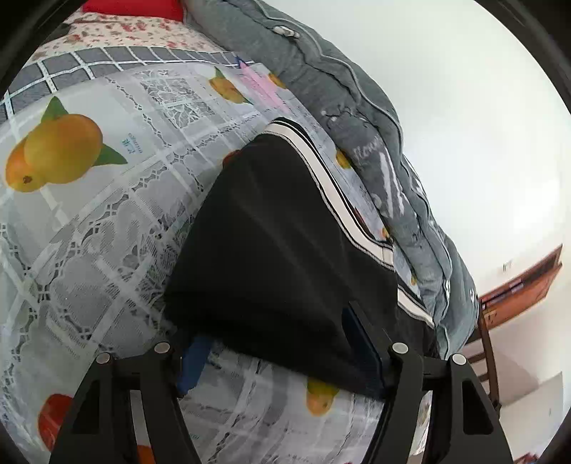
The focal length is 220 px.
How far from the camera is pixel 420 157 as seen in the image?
688 millimetres

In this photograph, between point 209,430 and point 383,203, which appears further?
point 383,203

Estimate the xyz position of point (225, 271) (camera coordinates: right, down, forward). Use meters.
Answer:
(-0.028, 0.011, 0.105)

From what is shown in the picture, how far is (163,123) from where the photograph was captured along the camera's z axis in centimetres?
13.0

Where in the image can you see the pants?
(278,250)

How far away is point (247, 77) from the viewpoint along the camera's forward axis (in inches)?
12.74

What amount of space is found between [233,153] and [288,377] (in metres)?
0.186

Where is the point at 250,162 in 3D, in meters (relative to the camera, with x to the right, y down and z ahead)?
(-0.024, -0.064, 0.156)

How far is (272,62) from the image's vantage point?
376 mm

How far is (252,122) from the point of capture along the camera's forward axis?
24.5 cm

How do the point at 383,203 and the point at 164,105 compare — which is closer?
the point at 164,105

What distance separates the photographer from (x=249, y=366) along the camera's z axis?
0.112 metres

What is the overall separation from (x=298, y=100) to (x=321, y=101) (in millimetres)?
58

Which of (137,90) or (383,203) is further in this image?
(383,203)

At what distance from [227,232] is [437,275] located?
791 mm

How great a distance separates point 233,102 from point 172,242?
0.221m

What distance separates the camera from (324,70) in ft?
1.328

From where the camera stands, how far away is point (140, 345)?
2.91 inches
